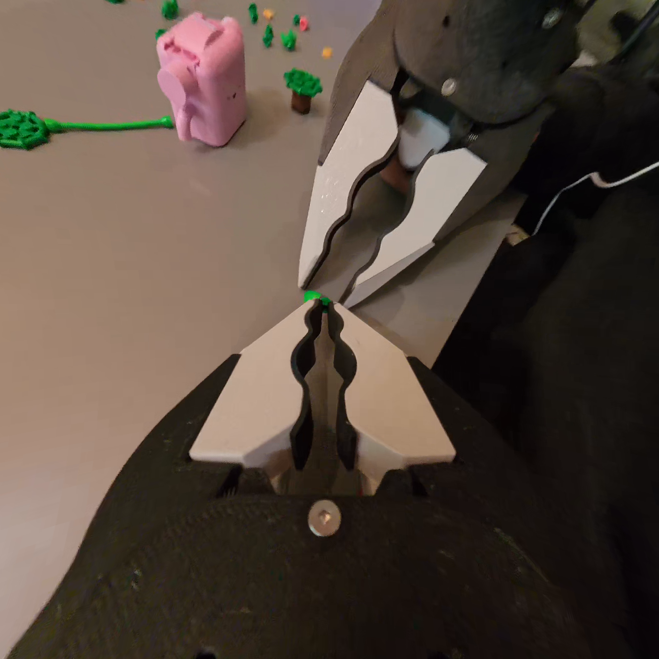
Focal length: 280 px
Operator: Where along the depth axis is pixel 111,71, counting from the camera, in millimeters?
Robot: The distance from the camera to pixel 111,71 is 197 millimeters.
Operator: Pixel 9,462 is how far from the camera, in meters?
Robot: From the viewpoint of this photo, pixel 9,462 is 0.111 meters away.
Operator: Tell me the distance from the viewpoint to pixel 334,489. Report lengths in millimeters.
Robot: From the lens, pixel 334,489 is about 135 millimeters away.
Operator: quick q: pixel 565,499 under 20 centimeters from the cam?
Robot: yes
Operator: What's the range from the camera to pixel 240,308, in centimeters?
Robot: The range from the camera to pixel 240,308 is 15.7 centimeters.
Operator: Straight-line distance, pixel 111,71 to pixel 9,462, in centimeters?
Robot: The segment joining pixel 111,71 and pixel 9,462 has a length of 25.4 centimeters.
